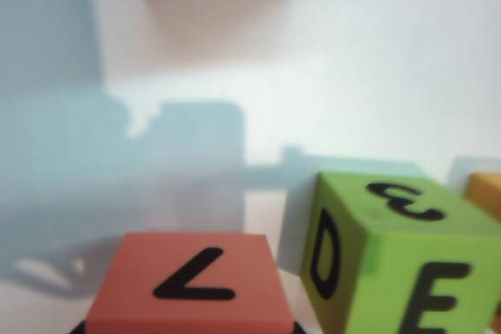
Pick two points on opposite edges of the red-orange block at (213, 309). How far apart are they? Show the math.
Real size ≈ 4.5 cm
Edges: (90, 309), (288, 309)
Size in pixels = 288 − 90 = 198 px
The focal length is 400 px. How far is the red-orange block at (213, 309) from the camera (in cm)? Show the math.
Distance = focal length × real size ÷ size in pixels = 400 × 4.5 ÷ 198 = 9.1 cm
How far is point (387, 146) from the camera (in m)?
0.158
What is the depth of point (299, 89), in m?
0.146
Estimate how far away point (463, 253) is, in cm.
12.0
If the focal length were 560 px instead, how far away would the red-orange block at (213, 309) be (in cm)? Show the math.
Distance = focal length × real size ÷ size in pixels = 560 × 4.5 ÷ 198 = 12.7 cm
